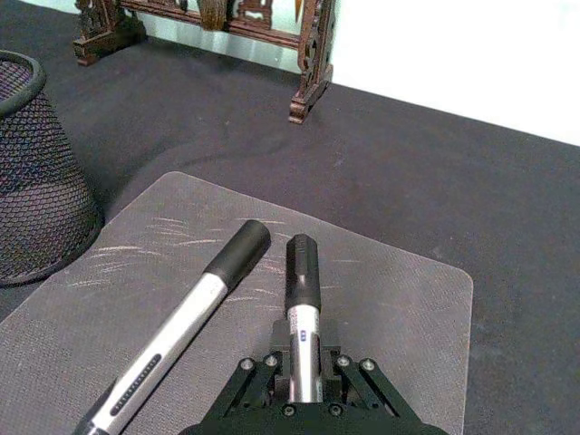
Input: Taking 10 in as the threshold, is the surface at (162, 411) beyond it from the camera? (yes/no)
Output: no
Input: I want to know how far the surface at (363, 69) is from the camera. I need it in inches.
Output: It's about 14.9 in away.
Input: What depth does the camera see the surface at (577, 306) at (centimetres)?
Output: Roughly 21.5 cm from the viewpoint.
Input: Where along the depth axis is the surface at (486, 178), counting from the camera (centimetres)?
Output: The surface at (486, 178) sits about 29.7 cm away.
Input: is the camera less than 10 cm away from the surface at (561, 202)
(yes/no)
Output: no
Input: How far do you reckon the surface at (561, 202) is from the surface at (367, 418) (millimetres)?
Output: That's roughly 275 mm.
